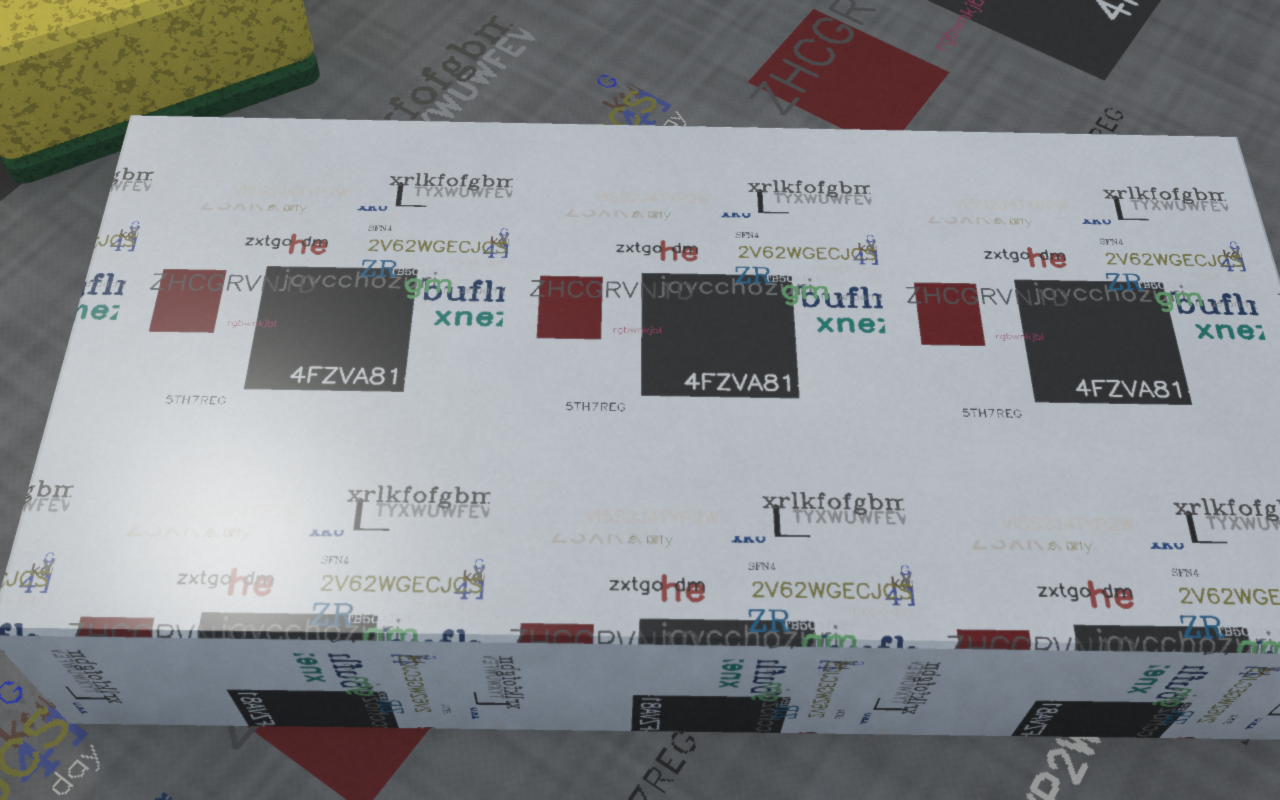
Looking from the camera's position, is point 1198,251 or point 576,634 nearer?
point 576,634

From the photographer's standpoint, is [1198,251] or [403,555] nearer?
[403,555]

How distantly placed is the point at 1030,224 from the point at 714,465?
6.9cm

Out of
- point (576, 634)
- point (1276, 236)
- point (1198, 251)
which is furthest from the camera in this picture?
point (1276, 236)

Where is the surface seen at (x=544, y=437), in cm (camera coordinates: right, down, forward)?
(-1.4, 0.5, 20.3)

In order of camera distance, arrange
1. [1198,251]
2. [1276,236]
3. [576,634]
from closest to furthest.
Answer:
1. [576,634]
2. [1198,251]
3. [1276,236]

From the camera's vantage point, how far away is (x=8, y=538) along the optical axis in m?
0.232

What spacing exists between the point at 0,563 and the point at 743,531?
12.3 centimetres

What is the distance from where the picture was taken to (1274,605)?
0.191m

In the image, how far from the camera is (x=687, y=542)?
195 millimetres

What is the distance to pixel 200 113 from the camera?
0.279m

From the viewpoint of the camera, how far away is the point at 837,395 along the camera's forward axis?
20.8 cm

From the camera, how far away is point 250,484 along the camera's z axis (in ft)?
0.650

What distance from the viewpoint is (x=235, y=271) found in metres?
0.218

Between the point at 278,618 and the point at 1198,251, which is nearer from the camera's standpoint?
the point at 278,618

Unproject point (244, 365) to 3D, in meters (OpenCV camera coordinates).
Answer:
(-0.058, -0.005, 0.209)

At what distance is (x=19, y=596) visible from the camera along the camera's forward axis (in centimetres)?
18.8

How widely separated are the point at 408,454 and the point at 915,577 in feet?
0.239

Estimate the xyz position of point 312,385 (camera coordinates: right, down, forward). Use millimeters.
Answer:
(-48, -2, 207)

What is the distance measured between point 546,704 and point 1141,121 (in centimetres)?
17.4

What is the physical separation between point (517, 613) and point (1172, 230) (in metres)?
0.122

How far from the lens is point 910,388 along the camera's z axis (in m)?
0.209

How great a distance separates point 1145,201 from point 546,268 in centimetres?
9.8
